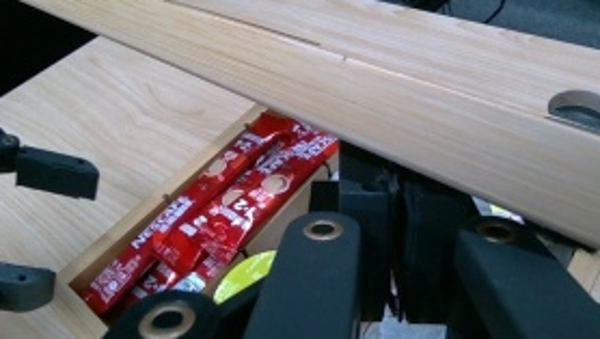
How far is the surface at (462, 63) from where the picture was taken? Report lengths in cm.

42.4

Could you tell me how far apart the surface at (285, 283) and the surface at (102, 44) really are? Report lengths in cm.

60.8

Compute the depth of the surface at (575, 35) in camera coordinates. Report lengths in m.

1.365

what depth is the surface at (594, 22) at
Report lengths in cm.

138.6

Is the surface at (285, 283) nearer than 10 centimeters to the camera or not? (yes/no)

yes

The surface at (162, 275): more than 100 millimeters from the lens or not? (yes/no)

yes

